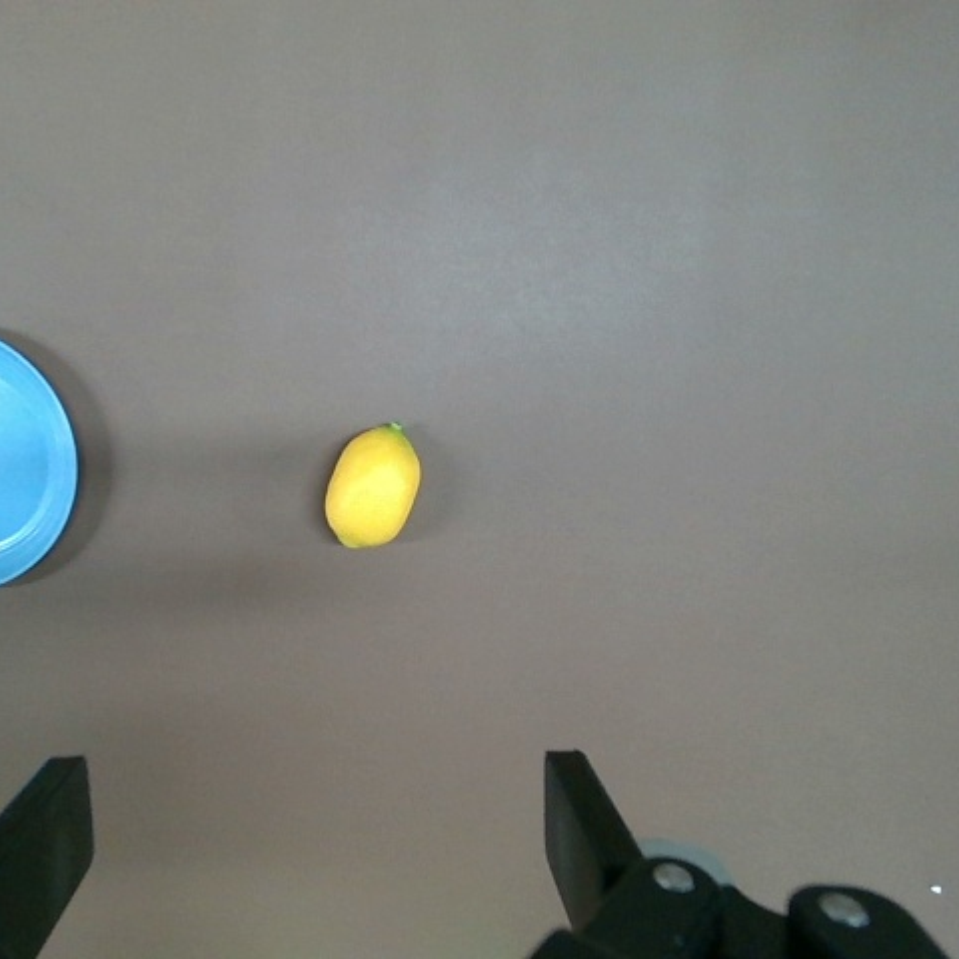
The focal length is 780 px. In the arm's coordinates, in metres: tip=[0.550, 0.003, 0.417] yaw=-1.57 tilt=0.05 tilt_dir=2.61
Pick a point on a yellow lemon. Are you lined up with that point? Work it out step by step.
Yellow lemon: at (372, 490)
Going straight down, the gripper lands at: (362, 484)
Gap right in the picture: about 0.006 m
Gap up in the picture: about -0.004 m
Picture right, in the arm's axes = (cos(yaw), sin(yaw)) = (cos(-1.57), sin(-1.57)) = (0.001, -1.000)
Picture up, in the arm's axes = (-sin(yaw), cos(yaw)) = (1.000, 0.001)
Move = gap right * picture right + gap up * picture up = 0.006 * (0.001, -1.000) + (-0.004) * (1.000, 0.001) = (-0.004, -0.006) m
Goal = tip + move = (0.550, 0.003) + (-0.004, -0.006) = (0.546, -0.003) m
Length of the move = sqrt((-0.004)^2 + (-0.006)^2) = 0.007 m
Lined up (within 0.02 m)? 0.007 < 0.02, so yes
